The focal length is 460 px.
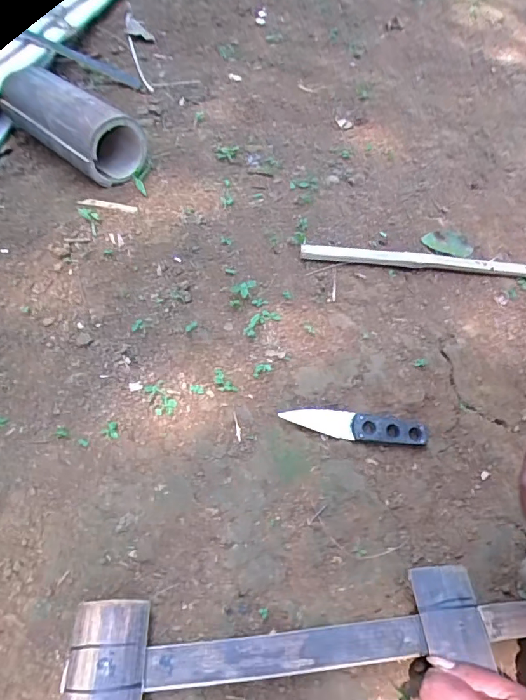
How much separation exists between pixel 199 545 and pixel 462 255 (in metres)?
0.546

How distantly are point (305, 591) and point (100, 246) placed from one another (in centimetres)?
50.8

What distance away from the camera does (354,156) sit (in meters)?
0.848

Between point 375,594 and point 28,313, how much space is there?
0.500 metres

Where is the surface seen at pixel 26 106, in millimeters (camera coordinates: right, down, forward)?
(-375, -387, 759)

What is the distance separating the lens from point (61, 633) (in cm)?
35.6

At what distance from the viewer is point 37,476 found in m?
0.439

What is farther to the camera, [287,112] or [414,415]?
[287,112]

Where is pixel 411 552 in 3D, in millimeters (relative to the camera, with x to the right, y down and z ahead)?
(140, 191, 425)

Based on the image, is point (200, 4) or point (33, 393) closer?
point (33, 393)

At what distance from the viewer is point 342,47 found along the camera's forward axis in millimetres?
1247

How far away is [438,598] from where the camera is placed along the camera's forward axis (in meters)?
0.371

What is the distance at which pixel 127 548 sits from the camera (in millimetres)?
394

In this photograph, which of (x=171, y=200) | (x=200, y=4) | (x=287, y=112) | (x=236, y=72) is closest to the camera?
(x=171, y=200)

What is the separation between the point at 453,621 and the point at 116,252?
57.5cm

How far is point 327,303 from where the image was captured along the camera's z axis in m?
0.593

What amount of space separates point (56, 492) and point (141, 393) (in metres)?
0.132

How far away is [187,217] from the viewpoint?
0.699 m

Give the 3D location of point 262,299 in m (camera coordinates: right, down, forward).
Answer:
(0.000, -0.063, 0.594)

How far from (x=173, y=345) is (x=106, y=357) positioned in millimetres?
79

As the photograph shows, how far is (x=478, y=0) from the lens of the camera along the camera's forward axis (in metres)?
1.509

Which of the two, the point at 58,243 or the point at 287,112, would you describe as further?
the point at 287,112

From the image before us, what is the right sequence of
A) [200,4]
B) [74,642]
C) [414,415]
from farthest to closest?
[200,4] > [414,415] > [74,642]
